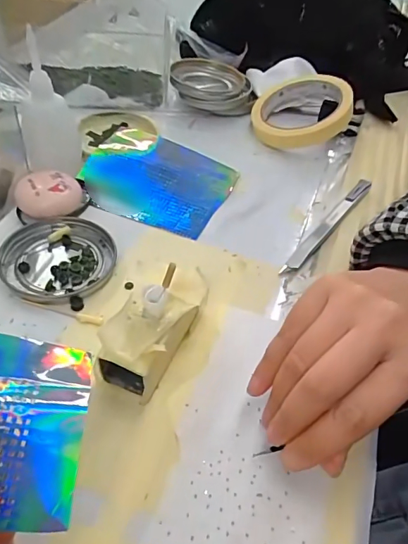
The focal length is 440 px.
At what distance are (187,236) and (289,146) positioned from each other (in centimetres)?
16.2

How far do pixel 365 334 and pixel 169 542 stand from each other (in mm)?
135

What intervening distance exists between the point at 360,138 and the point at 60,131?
0.974 ft

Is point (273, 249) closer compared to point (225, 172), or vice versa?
point (273, 249)

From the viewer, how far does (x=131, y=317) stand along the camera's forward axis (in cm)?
25.3

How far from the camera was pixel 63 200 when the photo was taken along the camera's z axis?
0.343 meters

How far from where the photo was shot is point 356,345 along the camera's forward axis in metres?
0.200

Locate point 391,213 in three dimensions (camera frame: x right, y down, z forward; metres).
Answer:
(0.117, -0.036, 0.280)

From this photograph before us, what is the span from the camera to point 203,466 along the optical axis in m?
0.227

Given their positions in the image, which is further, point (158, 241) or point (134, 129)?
point (134, 129)

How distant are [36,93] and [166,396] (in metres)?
0.249

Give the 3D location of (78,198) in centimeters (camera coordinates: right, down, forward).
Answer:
(-9.8, -5.7, 35.2)

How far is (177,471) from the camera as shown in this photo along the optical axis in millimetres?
225

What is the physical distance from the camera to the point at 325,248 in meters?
0.348

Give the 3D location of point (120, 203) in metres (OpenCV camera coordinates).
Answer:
(-0.070, -0.056, 0.376)

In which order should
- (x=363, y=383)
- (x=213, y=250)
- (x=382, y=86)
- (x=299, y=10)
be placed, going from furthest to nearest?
(x=299, y=10)
(x=382, y=86)
(x=213, y=250)
(x=363, y=383)

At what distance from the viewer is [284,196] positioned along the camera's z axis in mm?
400

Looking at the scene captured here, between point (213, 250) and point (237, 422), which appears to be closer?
point (237, 422)

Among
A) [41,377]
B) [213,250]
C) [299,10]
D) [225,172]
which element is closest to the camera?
[41,377]

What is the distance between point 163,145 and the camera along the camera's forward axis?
0.419 meters

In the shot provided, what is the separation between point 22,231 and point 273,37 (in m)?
0.529

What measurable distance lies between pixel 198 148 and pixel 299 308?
24.2 centimetres

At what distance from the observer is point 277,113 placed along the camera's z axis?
0.499 m
